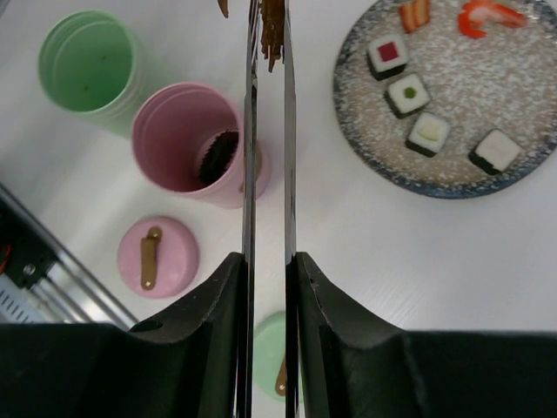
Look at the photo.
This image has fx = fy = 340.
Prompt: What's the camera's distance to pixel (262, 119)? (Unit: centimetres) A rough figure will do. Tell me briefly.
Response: 45 centimeters, roughly.

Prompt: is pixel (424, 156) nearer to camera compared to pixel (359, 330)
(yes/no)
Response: no

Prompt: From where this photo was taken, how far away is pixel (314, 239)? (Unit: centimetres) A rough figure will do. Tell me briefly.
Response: Roughly 43 centimeters.

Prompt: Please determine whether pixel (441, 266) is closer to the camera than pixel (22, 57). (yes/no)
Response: yes

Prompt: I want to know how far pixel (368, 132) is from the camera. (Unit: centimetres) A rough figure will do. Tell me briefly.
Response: Somewhere near 42 centimeters.

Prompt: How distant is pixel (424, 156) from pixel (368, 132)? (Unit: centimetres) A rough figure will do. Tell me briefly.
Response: About 7 centimeters, straight-line.

